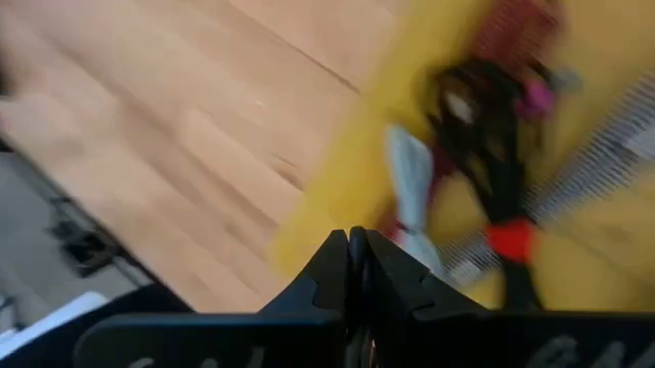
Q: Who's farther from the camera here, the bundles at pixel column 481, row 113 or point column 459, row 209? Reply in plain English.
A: Point column 459, row 209.
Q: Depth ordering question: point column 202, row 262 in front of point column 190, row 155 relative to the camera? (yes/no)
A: no
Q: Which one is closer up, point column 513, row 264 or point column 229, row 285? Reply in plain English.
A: Closer: point column 513, row 264
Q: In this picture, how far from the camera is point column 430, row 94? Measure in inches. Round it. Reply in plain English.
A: Estimated at 7 in.
